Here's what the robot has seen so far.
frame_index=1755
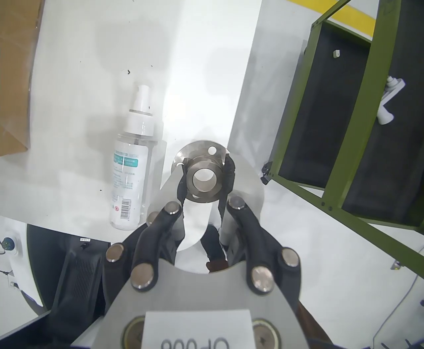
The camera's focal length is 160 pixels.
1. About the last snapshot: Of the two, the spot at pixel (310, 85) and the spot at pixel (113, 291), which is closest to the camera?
spot at pixel (113, 291)
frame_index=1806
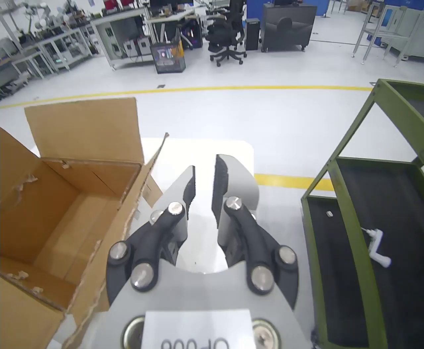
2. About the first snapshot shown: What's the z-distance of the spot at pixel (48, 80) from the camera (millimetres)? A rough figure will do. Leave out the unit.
156
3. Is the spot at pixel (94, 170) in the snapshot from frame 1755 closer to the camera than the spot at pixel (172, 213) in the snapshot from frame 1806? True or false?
False
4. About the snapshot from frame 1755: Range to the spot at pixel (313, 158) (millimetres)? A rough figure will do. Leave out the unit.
689
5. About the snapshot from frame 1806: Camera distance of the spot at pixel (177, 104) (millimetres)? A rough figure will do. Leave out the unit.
1985
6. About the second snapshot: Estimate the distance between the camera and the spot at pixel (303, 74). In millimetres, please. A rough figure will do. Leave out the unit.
2164
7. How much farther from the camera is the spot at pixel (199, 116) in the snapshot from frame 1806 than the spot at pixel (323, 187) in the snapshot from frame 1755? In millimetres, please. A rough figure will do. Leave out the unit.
1051
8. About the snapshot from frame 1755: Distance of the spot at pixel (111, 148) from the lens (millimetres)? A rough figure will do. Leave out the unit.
176
